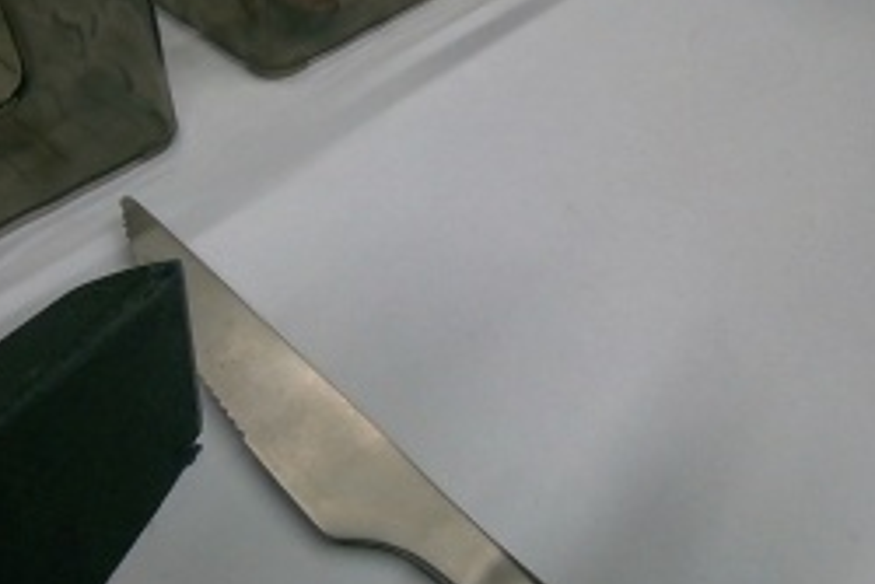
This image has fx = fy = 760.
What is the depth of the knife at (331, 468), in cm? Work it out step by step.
True size ≈ 2.1 cm
Edges: (298, 504), (372, 425)
Apparent size = √((372 − 298)² + (504 − 425)²) = 108 px
Distance = focal length × true size / apparent size = 760 × 2.1 / 108 = 14.8 cm
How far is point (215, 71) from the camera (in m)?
0.23
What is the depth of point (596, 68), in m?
0.26
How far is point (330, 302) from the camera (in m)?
0.18
